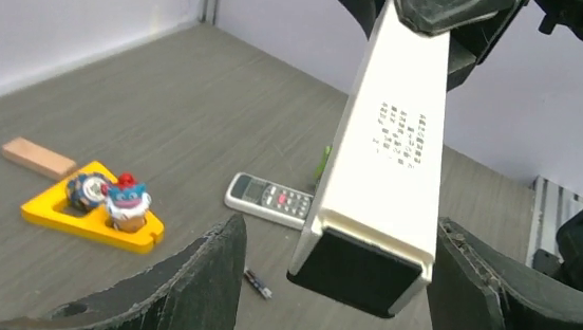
Input: Distance of the spot at [40, 31] from camera < 1 metre? Reply YES or NO.
Output: YES
Input: Quick one: depth of the spot at [117, 206] (metres)? Leave out the unit.
Output: 0.473
Input: closer one? the spot at [313, 83] / the spot at [138, 207]
Output: spot at [138, 207]
Input: How far is the spot at [92, 13] from me, looking through this camera (metres)? Leave out the unit.
Output: 0.740
Input: what is distance of the spot at [376, 163] to the camera
In metres, please. Leave out the unit.
Output: 0.116
Input: Give the depth of the spot at [372, 220] relative to the camera. In metres, please. Leave out the unit.
Output: 0.103
Input: I want to know how far the spot at [376, 163] is from the spot at [372, 220]. In metres, please. Leave out the unit.
Output: 0.019
